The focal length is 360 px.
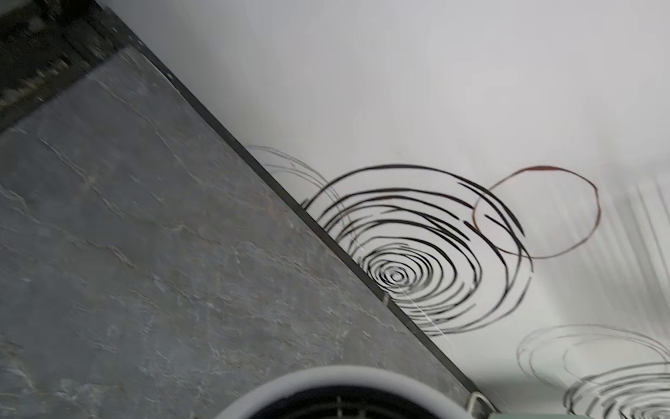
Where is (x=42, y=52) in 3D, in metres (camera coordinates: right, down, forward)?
(-0.221, -0.109, 0.288)

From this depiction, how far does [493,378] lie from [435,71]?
52.8 centimetres

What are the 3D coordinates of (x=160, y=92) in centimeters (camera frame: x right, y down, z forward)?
(-15.5, -9.5, 33.3)

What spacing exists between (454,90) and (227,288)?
0.253 metres

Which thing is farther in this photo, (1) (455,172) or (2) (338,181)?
(2) (338,181)

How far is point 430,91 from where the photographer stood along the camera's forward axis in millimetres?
318

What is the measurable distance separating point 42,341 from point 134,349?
0.052 m

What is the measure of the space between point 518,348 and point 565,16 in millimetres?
444

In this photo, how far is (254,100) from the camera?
1.210 ft

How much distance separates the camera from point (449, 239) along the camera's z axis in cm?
42.5

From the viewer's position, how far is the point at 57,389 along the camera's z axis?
8.38 inches

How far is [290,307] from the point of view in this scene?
0.359m

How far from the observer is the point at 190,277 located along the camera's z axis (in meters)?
0.296

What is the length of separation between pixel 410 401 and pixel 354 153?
317 mm

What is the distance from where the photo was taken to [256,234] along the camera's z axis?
35.9cm

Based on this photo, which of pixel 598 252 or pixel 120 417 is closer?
pixel 120 417

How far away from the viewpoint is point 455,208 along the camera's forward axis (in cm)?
39.2

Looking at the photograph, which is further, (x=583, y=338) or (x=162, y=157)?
(x=583, y=338)

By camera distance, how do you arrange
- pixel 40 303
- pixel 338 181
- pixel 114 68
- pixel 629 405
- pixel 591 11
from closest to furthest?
1. pixel 40 303
2. pixel 591 11
3. pixel 114 68
4. pixel 338 181
5. pixel 629 405

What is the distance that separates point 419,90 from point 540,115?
0.335ft

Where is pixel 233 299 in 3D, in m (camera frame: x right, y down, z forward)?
(-0.090, 0.076, 0.317)

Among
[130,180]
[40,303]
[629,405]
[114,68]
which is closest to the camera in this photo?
[40,303]

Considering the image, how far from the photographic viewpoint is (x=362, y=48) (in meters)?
0.310
